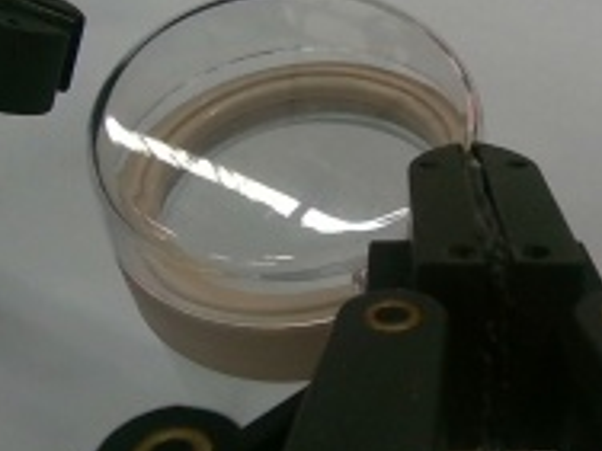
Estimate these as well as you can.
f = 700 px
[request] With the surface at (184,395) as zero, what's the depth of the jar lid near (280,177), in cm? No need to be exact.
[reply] -7 centimeters.
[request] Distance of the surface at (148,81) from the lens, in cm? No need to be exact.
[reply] 17 centimeters.
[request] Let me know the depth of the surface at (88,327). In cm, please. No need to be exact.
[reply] 26 centimeters.
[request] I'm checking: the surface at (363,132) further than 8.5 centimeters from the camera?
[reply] Yes.
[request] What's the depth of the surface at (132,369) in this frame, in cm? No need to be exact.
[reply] 24 centimeters.
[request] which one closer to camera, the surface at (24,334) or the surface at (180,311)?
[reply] The surface at (180,311).
